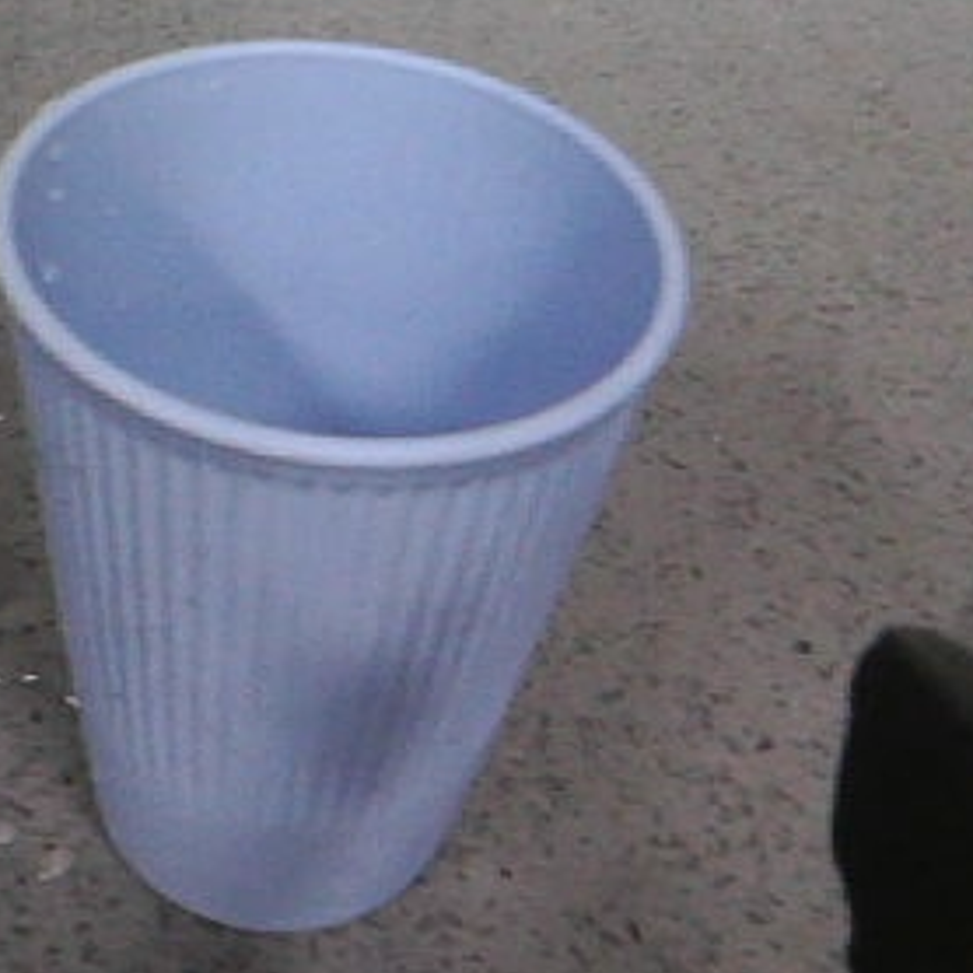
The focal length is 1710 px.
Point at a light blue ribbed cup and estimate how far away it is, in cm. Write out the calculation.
Location: (344, 302)
Endpoints: (297, 44), (447, 828)
Size in pixels = sqrt((447 - 297)^2 + (828 - 44)^2) = 798 px
Real size ≈ 11.1 cm
Depth = focal length * real size / size in pixels = 1710 * 11.1 / 798 = 23.8 cm
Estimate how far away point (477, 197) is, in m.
0.235
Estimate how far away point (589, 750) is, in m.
0.277
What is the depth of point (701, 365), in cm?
36.1
